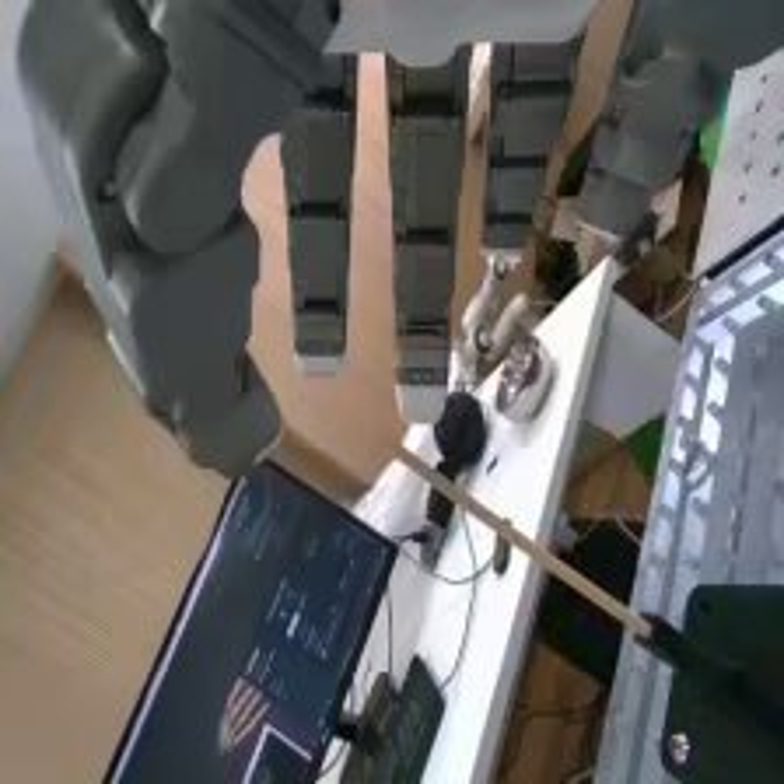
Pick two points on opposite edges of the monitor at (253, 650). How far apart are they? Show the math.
Physical size ≈ 32.2 cm
Edges: (175, 616), (345, 690)
Apparent size = √((345 - 175)² + (690 - 616)²) = 185 px
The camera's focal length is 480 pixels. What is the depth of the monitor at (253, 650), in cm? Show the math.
Distance = focal length × physical size / apparent size = 480 × 32.2 / 185 = 83.5 cm
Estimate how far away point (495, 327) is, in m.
2.782
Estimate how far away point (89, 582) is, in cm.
232.1
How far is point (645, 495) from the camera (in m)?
1.627
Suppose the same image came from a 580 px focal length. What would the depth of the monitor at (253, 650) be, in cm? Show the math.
Distance = focal length × physical size / apparent size = 580 × 32.2 / 185 = 101.0 cm
